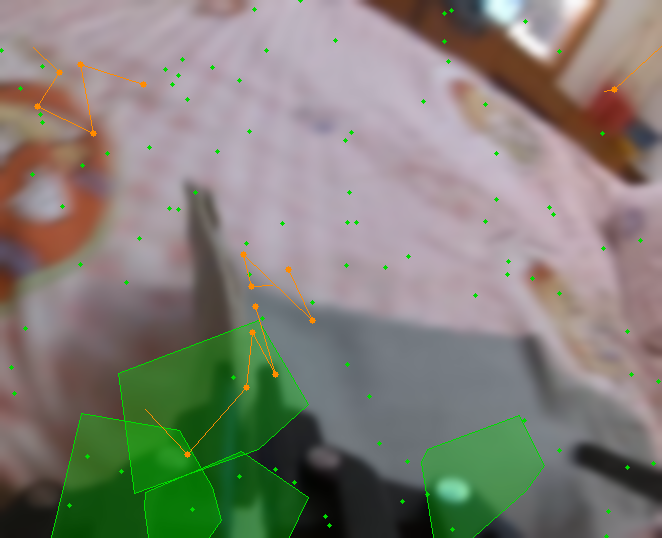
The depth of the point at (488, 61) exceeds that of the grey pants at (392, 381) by 186.1 cm.
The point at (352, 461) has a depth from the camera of 7.6 cm.
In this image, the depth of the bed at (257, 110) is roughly 40.8 cm.
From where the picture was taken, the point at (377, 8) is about 195.7 cm away.
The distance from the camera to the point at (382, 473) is 20.5 cm.
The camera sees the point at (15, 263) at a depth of 16.0 cm.
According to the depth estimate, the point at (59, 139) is 22.2 cm from the camera.
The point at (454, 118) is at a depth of 81.8 cm.
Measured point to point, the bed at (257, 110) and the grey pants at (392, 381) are 30.4 cm apart.
